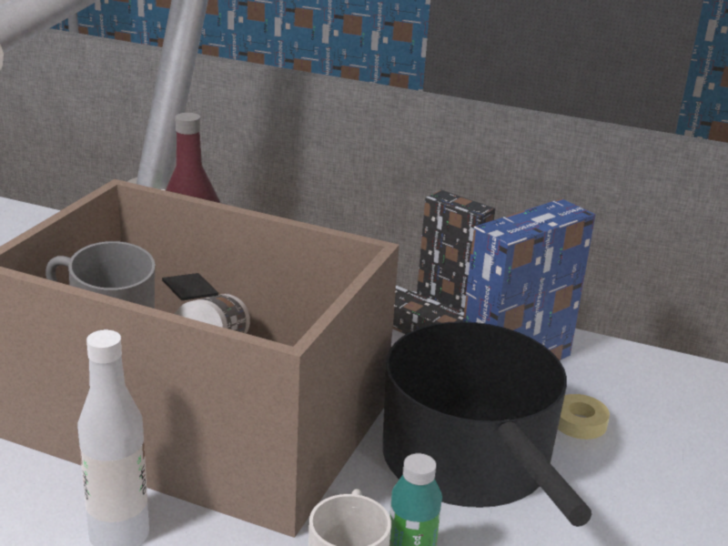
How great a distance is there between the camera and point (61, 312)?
3.366ft

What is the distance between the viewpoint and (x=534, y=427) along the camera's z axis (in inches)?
41.60

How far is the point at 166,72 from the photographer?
1377 mm

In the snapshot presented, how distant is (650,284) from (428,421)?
67.2 cm

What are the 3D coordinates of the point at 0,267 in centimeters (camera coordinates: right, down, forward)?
(-37.6, -0.6, 104.9)

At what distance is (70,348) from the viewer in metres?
1.044

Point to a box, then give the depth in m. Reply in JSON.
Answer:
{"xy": [449, 246], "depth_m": 1.388}

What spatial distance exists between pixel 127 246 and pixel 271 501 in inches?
12.69

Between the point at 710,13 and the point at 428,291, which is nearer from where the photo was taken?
the point at 428,291

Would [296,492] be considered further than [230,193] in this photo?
No

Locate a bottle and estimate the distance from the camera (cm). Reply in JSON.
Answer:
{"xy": [416, 504], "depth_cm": 95.2}

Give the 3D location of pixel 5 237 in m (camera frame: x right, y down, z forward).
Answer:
(-0.560, -0.055, 1.584)

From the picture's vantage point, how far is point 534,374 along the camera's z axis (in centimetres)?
119.1

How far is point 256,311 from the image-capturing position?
1.250m

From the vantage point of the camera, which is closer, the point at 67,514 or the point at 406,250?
the point at 67,514

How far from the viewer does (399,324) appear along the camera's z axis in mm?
1395

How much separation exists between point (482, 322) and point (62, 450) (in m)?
0.515

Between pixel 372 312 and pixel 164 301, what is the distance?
0.328 m

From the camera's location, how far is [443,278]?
4.640ft
